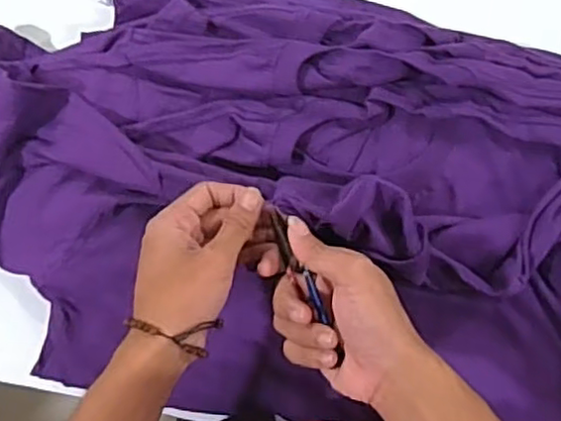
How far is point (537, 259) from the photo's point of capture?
0.541 meters

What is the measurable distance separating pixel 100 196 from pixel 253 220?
149 millimetres

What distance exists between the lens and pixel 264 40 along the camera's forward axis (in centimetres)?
57.0

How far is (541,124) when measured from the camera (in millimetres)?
562

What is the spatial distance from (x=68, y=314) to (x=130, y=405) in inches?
6.49

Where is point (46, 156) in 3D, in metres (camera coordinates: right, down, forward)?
(-0.193, -0.047, 0.572)

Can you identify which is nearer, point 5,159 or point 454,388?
point 454,388

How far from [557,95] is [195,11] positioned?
12.88 inches

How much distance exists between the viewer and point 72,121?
0.575 meters

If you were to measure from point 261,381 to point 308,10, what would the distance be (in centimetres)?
32.5

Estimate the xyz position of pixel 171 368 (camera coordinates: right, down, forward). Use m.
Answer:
(-0.069, 0.103, 0.445)

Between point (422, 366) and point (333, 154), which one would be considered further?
point (333, 154)

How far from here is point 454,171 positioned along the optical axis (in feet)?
1.871

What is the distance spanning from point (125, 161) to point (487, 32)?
0.352 meters

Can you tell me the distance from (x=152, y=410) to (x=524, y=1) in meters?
0.488

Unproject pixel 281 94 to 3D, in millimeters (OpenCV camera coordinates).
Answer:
(3, -102, 571)

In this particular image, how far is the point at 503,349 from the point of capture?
1.859 ft

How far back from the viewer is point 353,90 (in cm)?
57.3

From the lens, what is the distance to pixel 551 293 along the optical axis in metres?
0.560

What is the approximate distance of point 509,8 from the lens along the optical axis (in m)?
0.608

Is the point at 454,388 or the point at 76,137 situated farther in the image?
the point at 76,137
